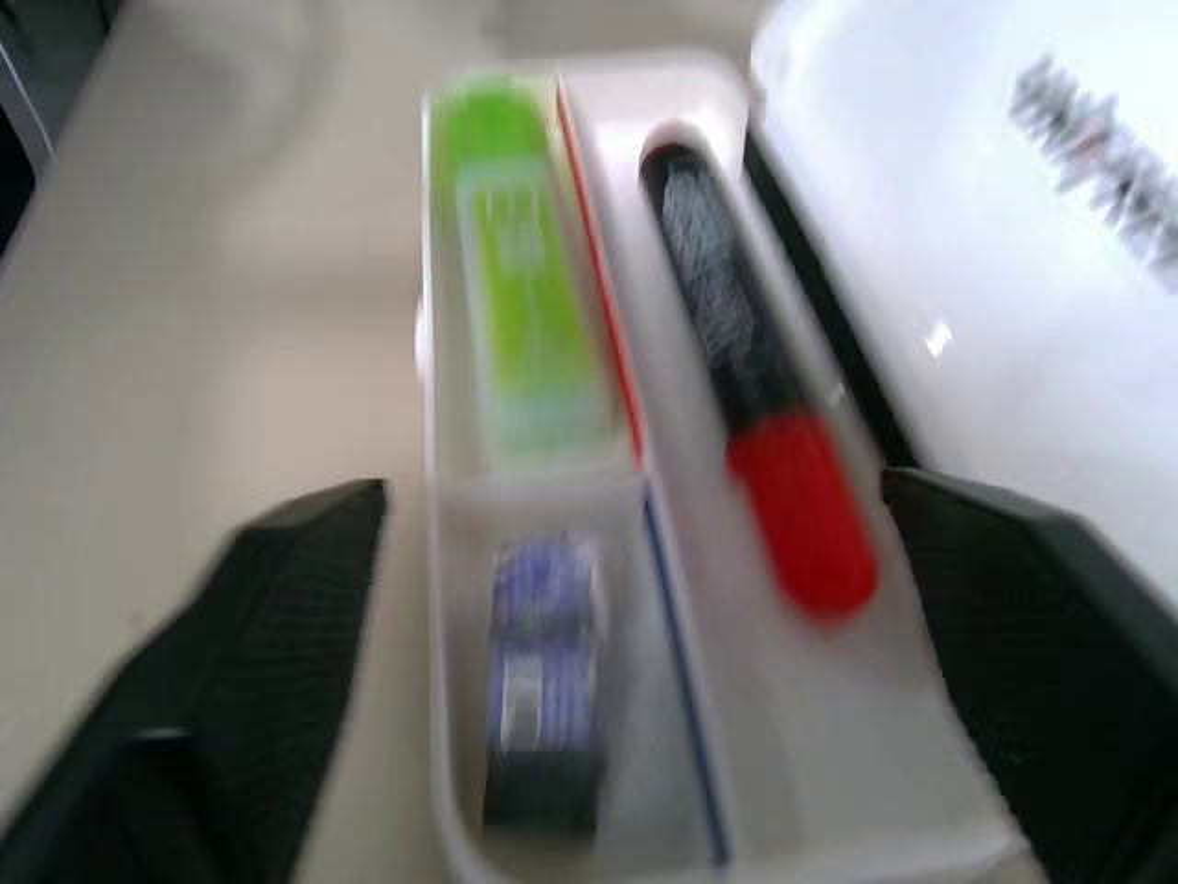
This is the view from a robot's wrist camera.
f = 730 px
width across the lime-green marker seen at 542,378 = 2 cm
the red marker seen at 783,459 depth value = 13 cm
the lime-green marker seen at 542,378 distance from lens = 15 cm
